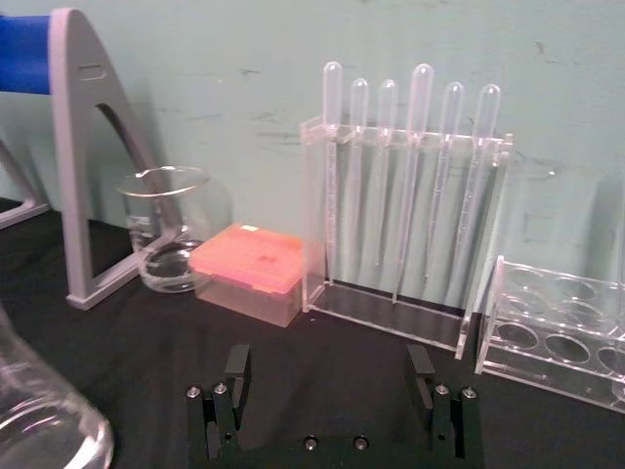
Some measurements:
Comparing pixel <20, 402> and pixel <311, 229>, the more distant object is pixel <311, 229>.
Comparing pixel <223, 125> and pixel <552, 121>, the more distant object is pixel <223, 125>.
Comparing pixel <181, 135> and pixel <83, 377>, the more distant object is pixel <181, 135>.
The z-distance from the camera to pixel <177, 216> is 38 centimeters.
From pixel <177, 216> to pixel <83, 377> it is 16 centimeters.
